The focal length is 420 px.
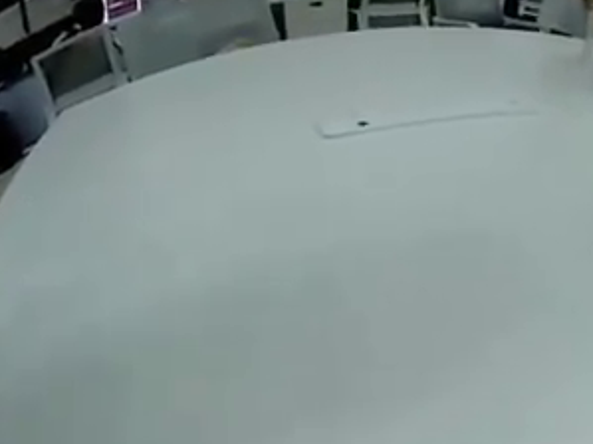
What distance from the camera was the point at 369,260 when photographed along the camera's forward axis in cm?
26.7

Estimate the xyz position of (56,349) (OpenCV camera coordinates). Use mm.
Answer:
(-177, 73, 257)

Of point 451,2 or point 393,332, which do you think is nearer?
point 393,332

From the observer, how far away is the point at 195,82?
0.747 m

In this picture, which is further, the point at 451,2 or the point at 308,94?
the point at 451,2

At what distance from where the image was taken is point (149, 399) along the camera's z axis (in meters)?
0.210

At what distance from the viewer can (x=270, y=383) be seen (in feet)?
0.671

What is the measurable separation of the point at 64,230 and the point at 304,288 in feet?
0.939

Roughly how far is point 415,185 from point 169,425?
255mm

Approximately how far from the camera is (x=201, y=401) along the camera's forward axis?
203 mm

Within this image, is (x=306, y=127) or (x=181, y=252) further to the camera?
(x=306, y=127)

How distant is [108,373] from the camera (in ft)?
0.756

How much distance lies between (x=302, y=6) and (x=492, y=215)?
2703 millimetres

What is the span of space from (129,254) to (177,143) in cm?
20.9

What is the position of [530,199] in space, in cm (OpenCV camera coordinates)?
(18.5, -2.6, 30.4)

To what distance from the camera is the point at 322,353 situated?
21.3 cm

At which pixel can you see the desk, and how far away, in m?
(292, 278), 0.266 m

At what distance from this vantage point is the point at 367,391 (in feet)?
0.622
